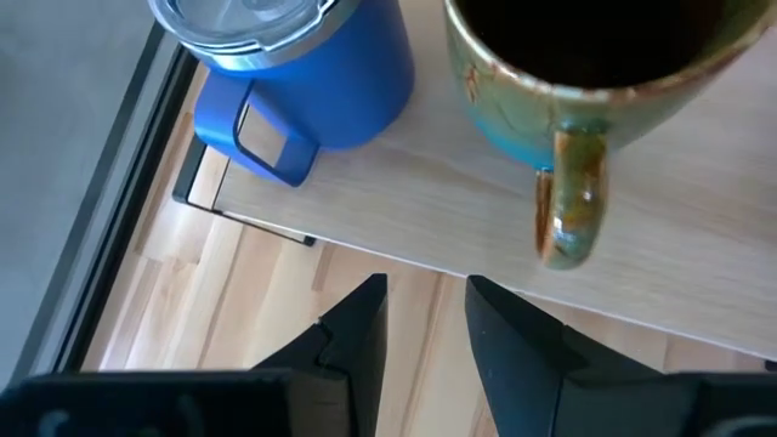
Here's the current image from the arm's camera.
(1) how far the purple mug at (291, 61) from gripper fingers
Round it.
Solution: 11 centimetres, roughly.
